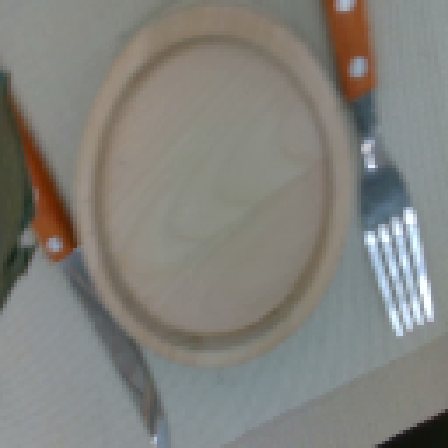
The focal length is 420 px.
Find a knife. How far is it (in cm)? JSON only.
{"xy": [50, 225], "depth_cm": 21.1}
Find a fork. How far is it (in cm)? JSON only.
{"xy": [390, 232], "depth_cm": 21.8}
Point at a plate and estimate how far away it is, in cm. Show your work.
Location: (215, 173)
Edges: (78, 187), (351, 187)
Span in the image = 351 - 78 = 273 px
Physical span ≈ 12.7 cm
Depth = focal length × physical span / span in the image = 420 × 12.7 / 273 = 19.5 cm
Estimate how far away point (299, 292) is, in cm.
21.6
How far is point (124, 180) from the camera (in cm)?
20.4
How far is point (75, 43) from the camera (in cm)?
19.7
